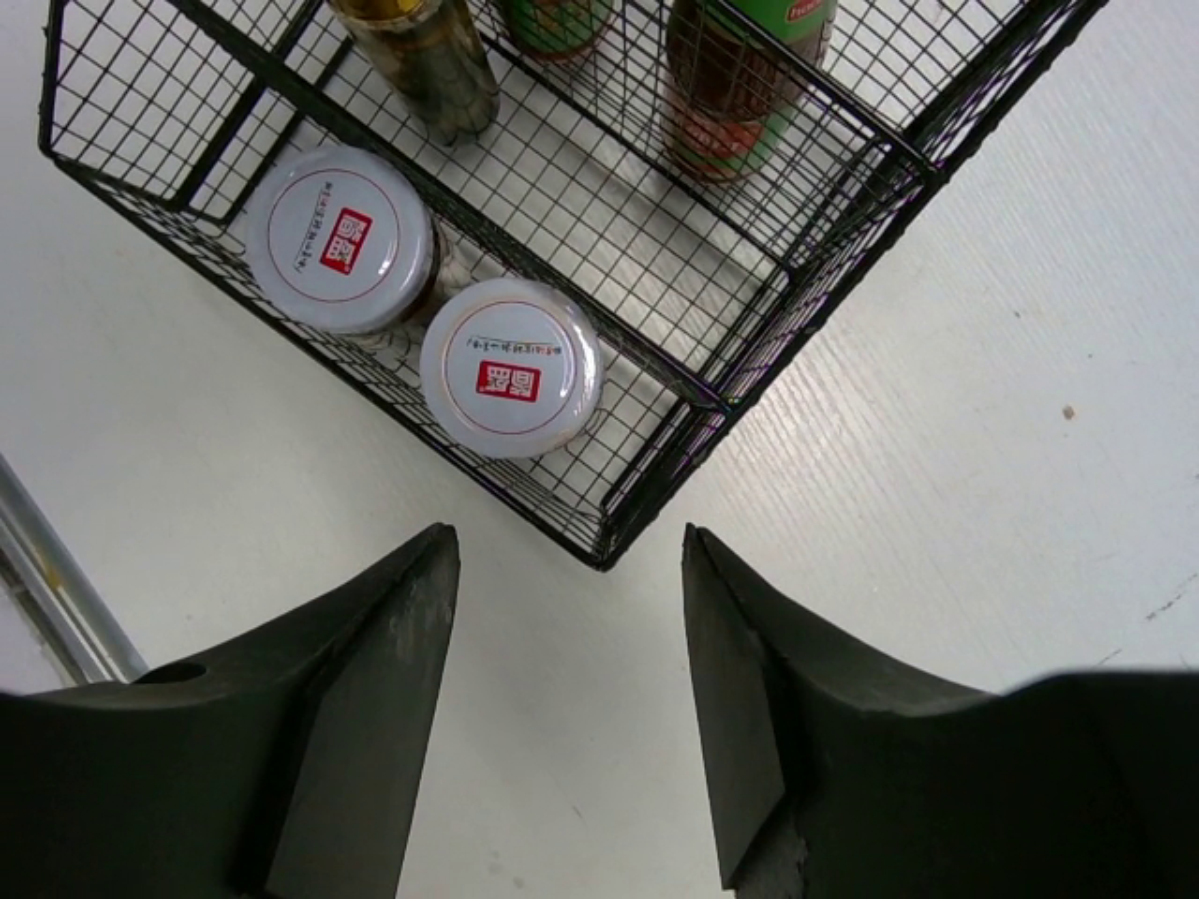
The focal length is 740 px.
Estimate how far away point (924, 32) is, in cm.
35.1
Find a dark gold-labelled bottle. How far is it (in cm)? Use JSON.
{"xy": [422, 45], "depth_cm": 24.9}
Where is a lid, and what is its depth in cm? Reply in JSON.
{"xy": [510, 354], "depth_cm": 24.3}
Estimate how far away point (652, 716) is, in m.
0.385
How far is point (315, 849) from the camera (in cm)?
7.7
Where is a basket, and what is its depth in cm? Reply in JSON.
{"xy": [177, 102], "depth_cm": 37.0}
